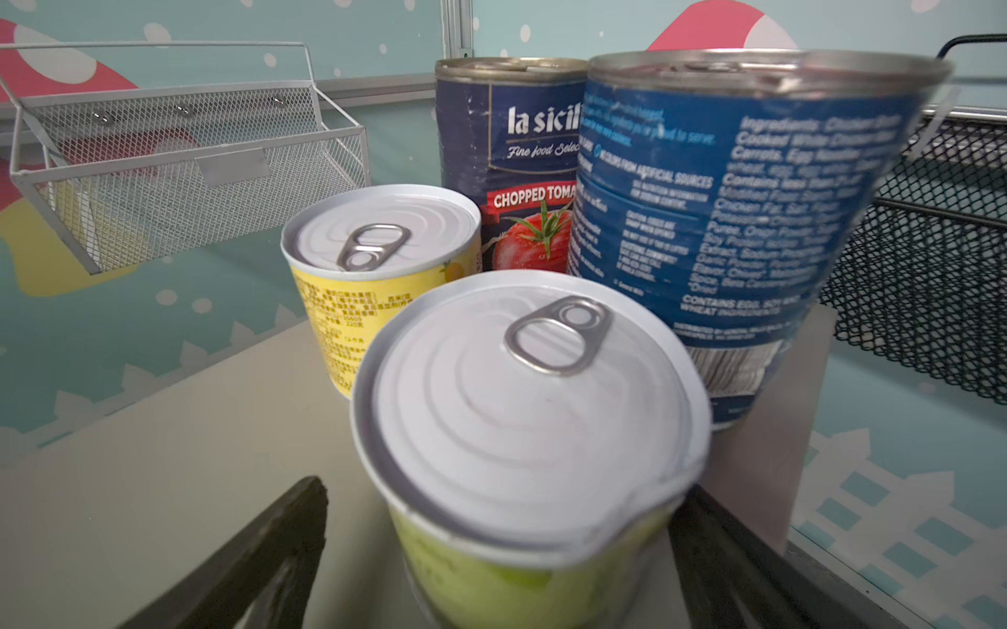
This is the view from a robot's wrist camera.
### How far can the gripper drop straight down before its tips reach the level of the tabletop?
23 mm

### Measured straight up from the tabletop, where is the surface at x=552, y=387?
59 mm

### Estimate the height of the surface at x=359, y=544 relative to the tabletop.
0 mm

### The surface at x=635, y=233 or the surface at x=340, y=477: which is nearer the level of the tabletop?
the surface at x=340, y=477

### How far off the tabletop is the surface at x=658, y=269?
64 mm

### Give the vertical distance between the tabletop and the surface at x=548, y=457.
60 mm

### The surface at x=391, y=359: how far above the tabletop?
59 mm

